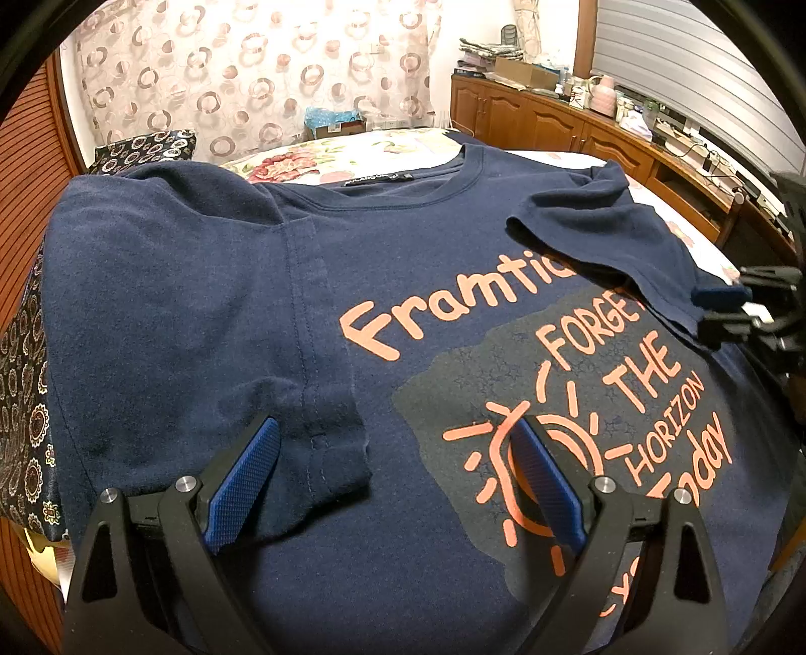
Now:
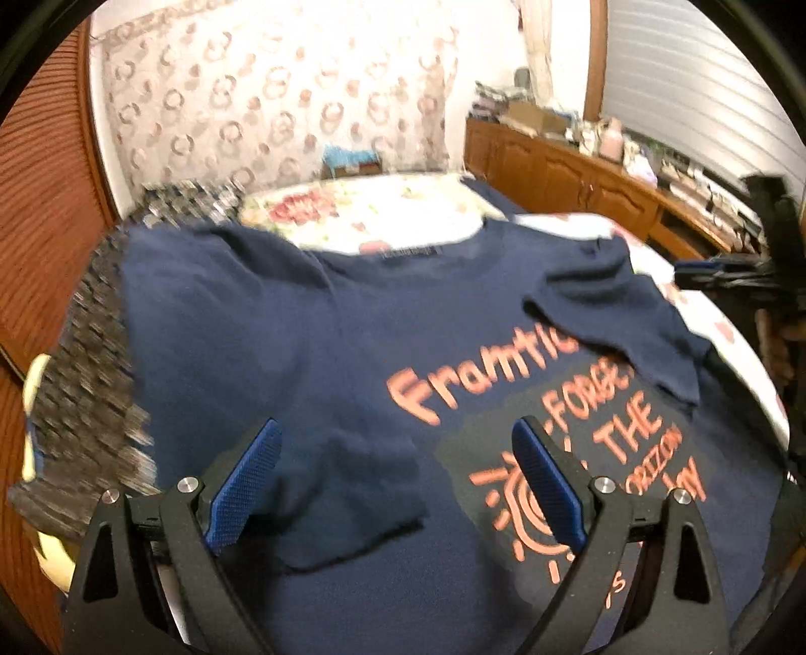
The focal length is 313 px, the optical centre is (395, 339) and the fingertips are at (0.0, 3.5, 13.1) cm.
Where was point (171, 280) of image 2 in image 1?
[99, 221]
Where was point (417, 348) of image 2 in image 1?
[380, 277]
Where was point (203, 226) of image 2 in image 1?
[144, 169]
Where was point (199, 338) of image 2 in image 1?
[121, 278]
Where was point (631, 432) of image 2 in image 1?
[648, 375]
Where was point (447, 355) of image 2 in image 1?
[415, 283]
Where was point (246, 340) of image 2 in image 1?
[175, 278]
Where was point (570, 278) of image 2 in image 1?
[562, 203]
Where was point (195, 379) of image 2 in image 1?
[111, 322]
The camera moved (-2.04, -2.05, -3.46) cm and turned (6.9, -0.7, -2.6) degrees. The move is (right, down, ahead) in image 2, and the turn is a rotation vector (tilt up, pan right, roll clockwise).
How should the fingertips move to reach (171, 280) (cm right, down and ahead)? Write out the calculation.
Same point in image 1: (99, 221)
Lens distortion: too large to triangulate
Depth ≈ 13.9 cm
Right of the camera ≈ -12.5 cm
Down from the camera ≈ -3.3 cm
From the fingertips = (right, down, depth) - fingertips = (-12.5, -3.3, 13.9) - (0.0, 3.5, 13.1) = (-12.5, -6.8, 0.8) cm
Would closing now pinch that exact spot? no
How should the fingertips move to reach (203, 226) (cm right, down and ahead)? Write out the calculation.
Same point in image 1: (144, 169)
Lens distortion: too large to triangulate
Depth ≈ 18.0 cm
Right of the camera ≈ -13.6 cm
Down from the camera ≈ -8.0 cm
From the fingertips = (right, down, depth) - fingertips = (-13.6, -8.0, 18.0) - (0.0, 3.5, 13.1) = (-13.6, -11.5, 4.9) cm
Would closing now pinch that exact spot? no
